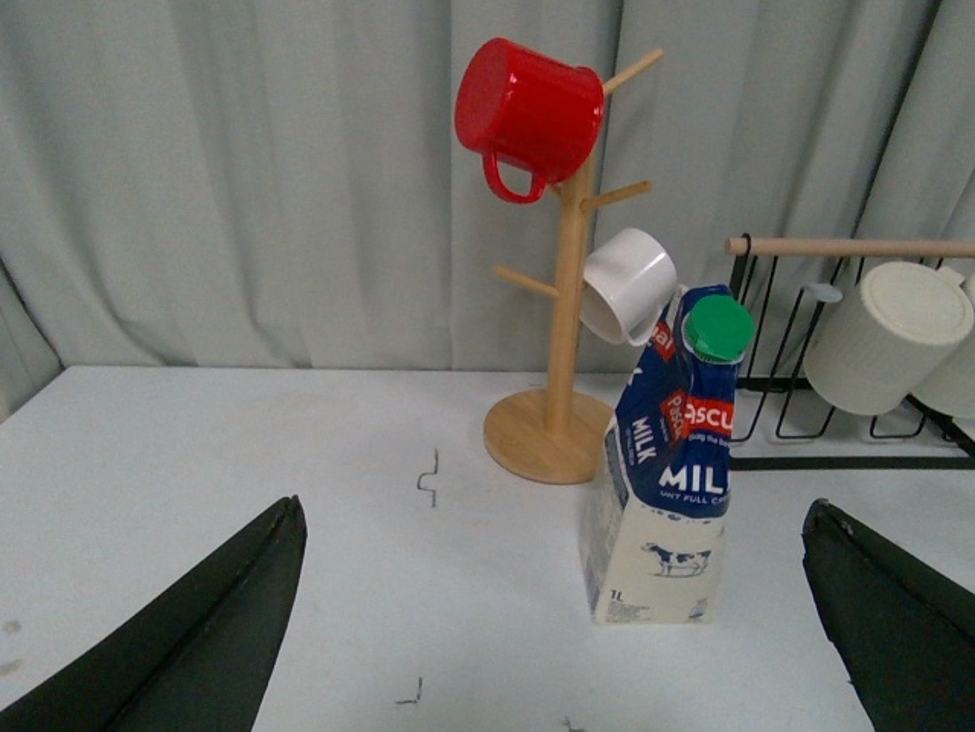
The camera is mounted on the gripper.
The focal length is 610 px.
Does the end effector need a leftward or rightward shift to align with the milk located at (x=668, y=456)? Right
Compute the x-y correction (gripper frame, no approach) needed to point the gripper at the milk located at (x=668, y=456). 80 millimetres right; 116 millimetres down
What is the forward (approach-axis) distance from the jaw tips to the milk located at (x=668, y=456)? Approx. 163 millimetres
